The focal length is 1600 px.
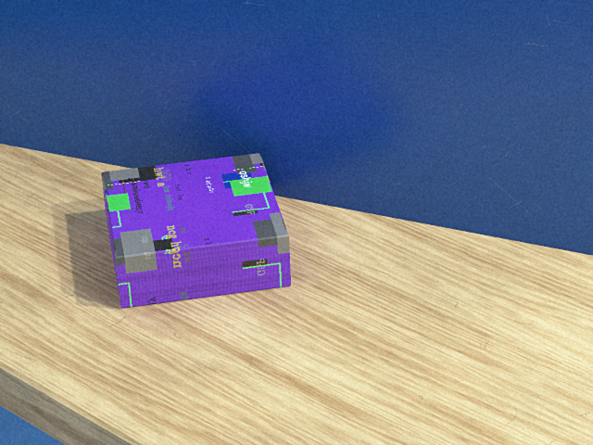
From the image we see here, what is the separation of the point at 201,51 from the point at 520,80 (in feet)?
0.597

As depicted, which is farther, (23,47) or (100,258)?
(23,47)

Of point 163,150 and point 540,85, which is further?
point 163,150

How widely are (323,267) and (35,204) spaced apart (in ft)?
0.591

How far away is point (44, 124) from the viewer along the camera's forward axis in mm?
957

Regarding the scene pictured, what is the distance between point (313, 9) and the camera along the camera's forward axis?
843 mm

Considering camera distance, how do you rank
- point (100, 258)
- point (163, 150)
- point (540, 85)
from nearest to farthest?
1. point (540, 85)
2. point (100, 258)
3. point (163, 150)

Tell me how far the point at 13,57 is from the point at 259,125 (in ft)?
0.522

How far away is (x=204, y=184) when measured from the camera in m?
0.864

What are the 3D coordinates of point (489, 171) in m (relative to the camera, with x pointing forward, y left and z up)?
(0.850, -0.103, 0.027)

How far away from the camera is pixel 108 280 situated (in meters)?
0.846

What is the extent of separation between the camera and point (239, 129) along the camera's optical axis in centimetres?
90.1

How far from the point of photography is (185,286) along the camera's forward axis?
82.3 cm

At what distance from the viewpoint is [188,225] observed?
2.720ft

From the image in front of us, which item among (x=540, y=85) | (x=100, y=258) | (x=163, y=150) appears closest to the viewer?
(x=540, y=85)

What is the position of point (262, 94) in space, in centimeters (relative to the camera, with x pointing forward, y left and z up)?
(88.3, 1.9, 7.1)

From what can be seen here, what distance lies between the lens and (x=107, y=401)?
0.757 metres

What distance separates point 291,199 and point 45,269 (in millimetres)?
147

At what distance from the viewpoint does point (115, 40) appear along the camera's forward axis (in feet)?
2.967

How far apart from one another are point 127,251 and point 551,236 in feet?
0.746

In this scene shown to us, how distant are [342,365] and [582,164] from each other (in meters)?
0.168

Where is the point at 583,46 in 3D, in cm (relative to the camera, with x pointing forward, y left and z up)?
(79.2, -14.2, 8.7)
